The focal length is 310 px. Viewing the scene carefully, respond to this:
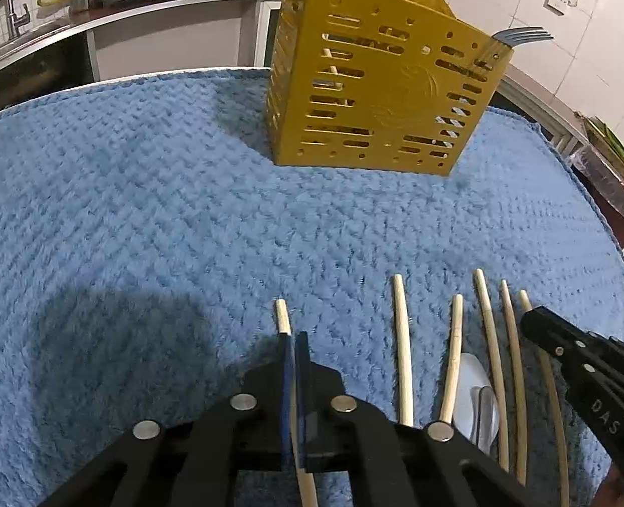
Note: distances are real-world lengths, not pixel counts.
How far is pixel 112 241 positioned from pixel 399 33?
0.200 meters

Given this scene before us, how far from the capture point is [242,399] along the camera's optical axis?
76 millimetres

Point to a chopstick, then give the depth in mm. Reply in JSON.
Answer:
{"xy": [284, 321], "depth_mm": 140}

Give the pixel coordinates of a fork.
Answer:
(524, 35)

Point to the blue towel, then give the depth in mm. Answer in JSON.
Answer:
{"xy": [91, 208], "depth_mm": 155}

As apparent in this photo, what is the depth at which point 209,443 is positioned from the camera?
58 millimetres

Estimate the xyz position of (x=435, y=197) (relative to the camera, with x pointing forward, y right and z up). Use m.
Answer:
(0.225, 0.096, 0.044)

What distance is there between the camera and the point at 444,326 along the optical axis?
6.26 inches

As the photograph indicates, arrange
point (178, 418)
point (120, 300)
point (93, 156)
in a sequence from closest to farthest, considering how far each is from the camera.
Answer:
point (178, 418)
point (120, 300)
point (93, 156)

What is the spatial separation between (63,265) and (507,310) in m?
0.271

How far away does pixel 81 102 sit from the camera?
22.3 centimetres

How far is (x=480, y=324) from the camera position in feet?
0.541

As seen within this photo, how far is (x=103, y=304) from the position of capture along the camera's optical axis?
12.5 centimetres

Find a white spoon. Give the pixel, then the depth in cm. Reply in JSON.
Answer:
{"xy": [475, 398], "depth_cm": 13.0}

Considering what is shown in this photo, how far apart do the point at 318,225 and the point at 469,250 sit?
110 mm

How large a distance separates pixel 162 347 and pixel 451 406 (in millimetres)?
138

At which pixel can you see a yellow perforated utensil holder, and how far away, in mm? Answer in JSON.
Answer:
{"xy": [377, 81], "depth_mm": 167}

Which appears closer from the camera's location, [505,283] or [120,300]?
[120,300]

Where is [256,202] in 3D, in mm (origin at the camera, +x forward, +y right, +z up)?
(183, -33, 31)

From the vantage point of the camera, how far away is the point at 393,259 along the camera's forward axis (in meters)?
0.179

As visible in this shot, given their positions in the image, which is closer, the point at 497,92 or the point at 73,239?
the point at 73,239

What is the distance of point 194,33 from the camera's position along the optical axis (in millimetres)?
804
